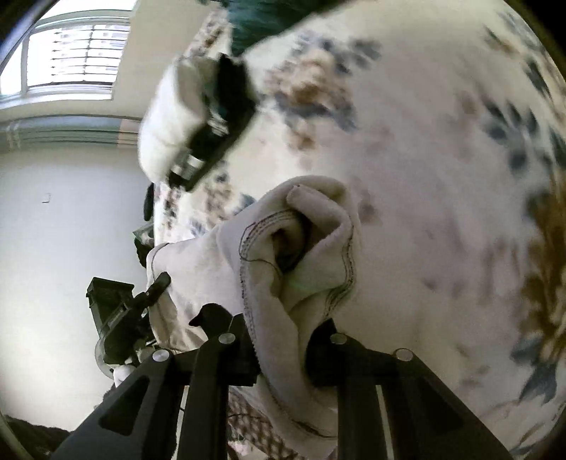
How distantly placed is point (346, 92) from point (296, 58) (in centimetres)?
14.6

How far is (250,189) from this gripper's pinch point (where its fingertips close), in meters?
0.29

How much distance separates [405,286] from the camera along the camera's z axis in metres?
0.19

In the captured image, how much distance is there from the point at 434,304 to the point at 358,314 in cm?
8.5

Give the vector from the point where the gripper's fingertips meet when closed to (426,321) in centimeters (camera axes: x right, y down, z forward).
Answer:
(13.5, 3.7, 3.9)

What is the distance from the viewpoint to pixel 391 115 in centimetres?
18.7

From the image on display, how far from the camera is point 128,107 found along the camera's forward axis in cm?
146.7

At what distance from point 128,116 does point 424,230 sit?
2584 millimetres

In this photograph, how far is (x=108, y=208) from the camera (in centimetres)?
180.8

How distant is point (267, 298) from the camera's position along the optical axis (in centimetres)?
7.6

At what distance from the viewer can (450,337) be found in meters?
0.15

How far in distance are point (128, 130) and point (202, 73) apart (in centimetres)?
204.4

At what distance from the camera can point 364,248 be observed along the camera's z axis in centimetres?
22.3

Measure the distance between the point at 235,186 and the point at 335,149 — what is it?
22.6 cm

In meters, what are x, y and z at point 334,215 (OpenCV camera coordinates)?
(0.019, -0.011, 0.082)

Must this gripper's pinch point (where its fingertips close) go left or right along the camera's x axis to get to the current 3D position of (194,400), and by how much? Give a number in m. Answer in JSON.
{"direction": "left", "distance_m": 0.027}

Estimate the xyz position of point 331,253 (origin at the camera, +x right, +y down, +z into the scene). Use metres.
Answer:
(0.018, 0.004, 0.081)

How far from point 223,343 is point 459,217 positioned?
20.2 cm

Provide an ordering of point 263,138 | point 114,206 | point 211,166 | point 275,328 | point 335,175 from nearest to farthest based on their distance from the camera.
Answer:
point 275,328, point 335,175, point 263,138, point 211,166, point 114,206

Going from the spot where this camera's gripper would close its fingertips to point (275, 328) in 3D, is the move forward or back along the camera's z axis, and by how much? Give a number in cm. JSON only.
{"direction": "back", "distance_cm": 5.6}

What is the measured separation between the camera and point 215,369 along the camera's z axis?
0.204 ft

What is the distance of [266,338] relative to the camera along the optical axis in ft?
0.23

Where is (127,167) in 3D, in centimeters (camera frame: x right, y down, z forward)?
(-178.6, -88.0, 198.3)

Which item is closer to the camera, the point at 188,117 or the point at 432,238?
the point at 432,238

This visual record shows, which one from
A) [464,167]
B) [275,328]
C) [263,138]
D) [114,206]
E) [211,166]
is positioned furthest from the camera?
[114,206]

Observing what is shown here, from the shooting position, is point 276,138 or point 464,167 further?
point 276,138

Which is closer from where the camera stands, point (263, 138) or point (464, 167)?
point (464, 167)
